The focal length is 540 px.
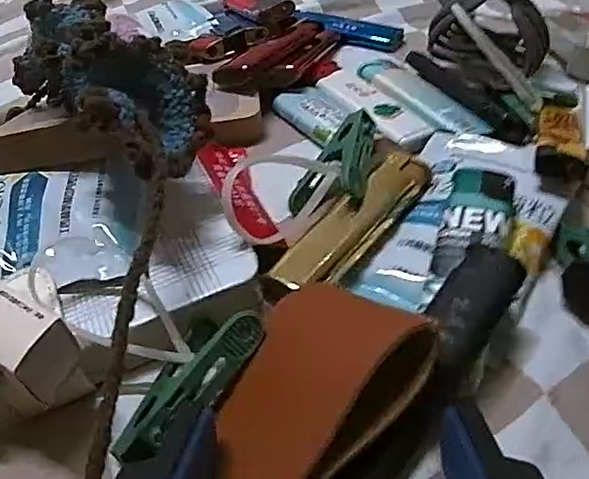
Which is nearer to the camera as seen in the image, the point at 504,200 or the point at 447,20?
the point at 504,200

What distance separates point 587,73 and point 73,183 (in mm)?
274

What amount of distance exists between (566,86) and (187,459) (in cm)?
26.7

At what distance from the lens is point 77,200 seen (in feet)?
0.57

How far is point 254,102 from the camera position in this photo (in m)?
0.24

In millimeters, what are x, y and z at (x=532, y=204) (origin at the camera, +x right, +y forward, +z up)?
(85, 182, 14)

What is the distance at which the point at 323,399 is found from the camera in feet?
0.37

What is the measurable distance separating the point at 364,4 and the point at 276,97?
13.8 centimetres

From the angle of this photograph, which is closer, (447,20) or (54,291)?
(54,291)

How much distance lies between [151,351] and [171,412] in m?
0.02

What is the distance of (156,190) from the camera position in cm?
15.2

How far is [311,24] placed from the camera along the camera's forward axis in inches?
11.41

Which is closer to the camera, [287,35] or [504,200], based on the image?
[504,200]

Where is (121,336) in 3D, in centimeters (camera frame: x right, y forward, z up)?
(-4.5, 13.4, -2.5)

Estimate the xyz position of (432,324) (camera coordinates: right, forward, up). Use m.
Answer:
(0.031, 0.116, -0.019)

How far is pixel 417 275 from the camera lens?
0.17m

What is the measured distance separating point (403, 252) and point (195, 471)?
0.11 m

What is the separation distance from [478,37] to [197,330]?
0.626ft

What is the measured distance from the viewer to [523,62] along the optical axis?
0.24 meters

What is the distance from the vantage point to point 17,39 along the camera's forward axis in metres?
0.37

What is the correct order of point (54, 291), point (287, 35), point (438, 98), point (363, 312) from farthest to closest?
point (287, 35) → point (438, 98) → point (54, 291) → point (363, 312)

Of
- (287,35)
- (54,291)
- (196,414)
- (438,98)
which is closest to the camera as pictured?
(196,414)

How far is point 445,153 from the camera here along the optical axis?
0.718ft
